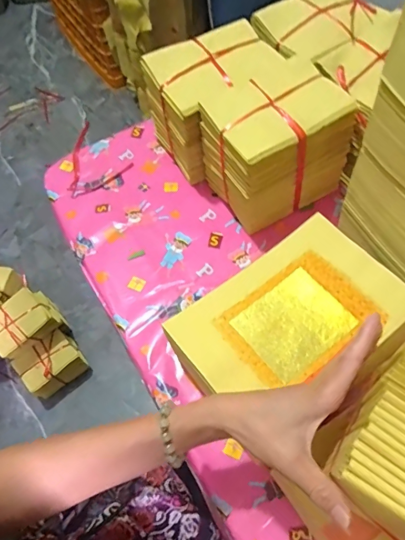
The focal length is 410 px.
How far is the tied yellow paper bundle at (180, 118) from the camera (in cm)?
59.6
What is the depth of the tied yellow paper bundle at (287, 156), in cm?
55.2
